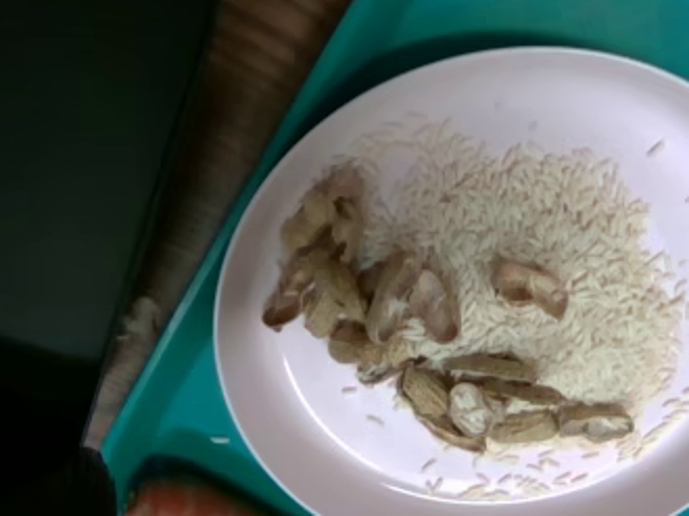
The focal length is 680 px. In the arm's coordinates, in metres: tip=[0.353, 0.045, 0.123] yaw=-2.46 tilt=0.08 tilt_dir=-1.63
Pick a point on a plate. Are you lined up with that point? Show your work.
Plate: pixel (341, 446)
Where the gripper would land: (405, 212)
Gap right in the picture ≈ -0.023 m
Gap up in the picture ≈ -0.091 m
Picture right, in the arm's axes = (cos(yaw), sin(yaw)) = (cos(-2.46), sin(-2.46)) = (-0.777, -0.630)
Picture up, in the arm's axes = (-sin(yaw), cos(yaw)) = (0.630, -0.777)
Move = gap right × picture right + gap up × picture up = -0.023 × (-0.777, -0.630) + (-0.091) × (0.630, -0.777) = (-0.039, 0.085) m
Target = tip + move = (0.353, 0.045) + (-0.039, 0.085) = (0.314, 0.130) m
Distance to move = √((-0.039)² + 0.085²) = 0.094 m
Lined up (within 0.02 m)? 0.094 ≥ 0.02, so no
